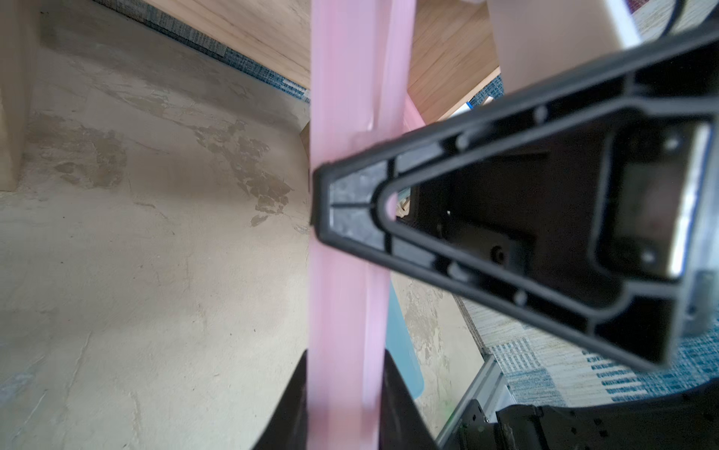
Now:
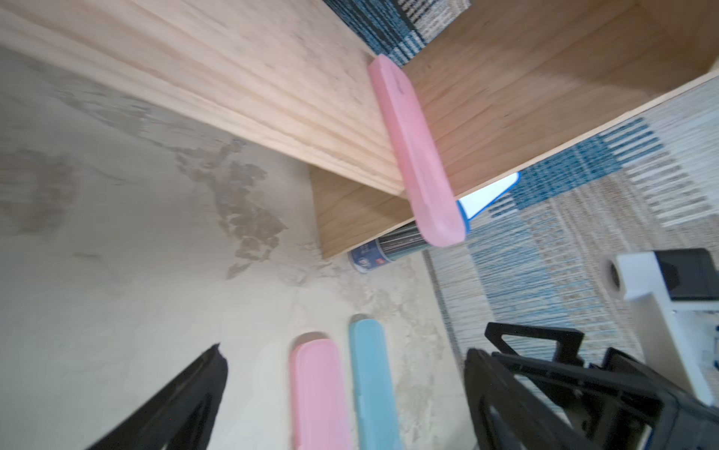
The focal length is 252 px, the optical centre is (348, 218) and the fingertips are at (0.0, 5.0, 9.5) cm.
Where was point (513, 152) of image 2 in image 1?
[465, 82]
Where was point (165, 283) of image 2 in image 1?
[206, 227]
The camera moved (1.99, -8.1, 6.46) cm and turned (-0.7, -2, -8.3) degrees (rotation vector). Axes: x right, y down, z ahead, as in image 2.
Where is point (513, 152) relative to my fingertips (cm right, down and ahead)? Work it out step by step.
In image 1: (465, 82)
Lens distortion: small, but non-square pixels can throw off triangulation
Depth ≈ 25.1 cm
Right of the camera ≈ 16.6 cm
Down from the camera ≈ -6.2 cm
From the fingertips = (right, down, depth) - fingertips = (16.6, -6.2, 25.1) - (0.0, 5.0, 9.5) = (16.6, -11.2, 15.6) cm
If I closed now, would that point be between the fingertips? no
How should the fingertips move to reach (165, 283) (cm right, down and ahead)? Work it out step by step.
In image 1: (206, 227)
Lens distortion: small
With the camera's turn undone = (206, 227) rotated by (0.7, 2, 8.3) degrees = (218, 204)
Disparity in y = 204 - 283 = -79 px
Pixels from centre = 204 - 218 = -14 px
Depth = (focal length * move down - pixels from centre * move ahead) / disparity = (252 * (-8.1) - (-14) * 6.46) / (-79) = (-2041.2 - (-90.44)) / (-79) = -1950.76 / (-79) = 24.7 cm
Right of the camera ≈ -17.9 cm
Down from the camera ≈ 6.0 cm
From the fingertips = (right, down, depth) - fingertips = (-17.9, 6.0, 24.7) - (0.0, 5.0, 9.5) = (-17.9, 1.0, 15.2) cm
If I closed now, would that point be between the fingertips? no
